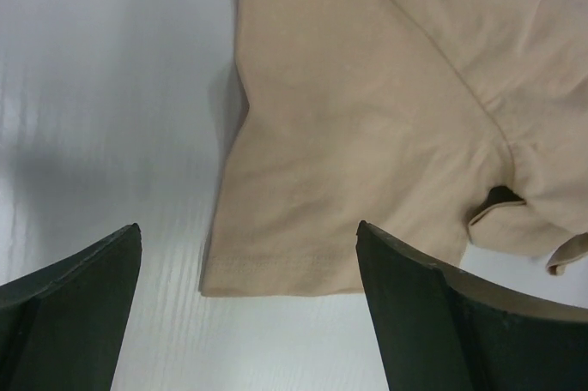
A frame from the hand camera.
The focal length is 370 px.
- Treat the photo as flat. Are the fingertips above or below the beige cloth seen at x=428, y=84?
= below
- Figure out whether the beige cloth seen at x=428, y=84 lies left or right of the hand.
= right
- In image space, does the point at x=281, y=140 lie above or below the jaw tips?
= above
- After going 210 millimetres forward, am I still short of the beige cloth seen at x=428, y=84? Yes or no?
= no
